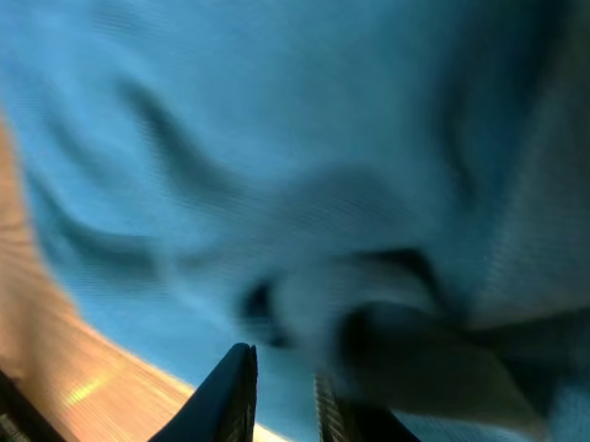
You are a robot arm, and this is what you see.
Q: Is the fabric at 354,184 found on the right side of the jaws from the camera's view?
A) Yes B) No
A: A
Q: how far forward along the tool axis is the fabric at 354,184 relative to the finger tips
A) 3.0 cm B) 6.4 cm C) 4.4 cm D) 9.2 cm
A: C
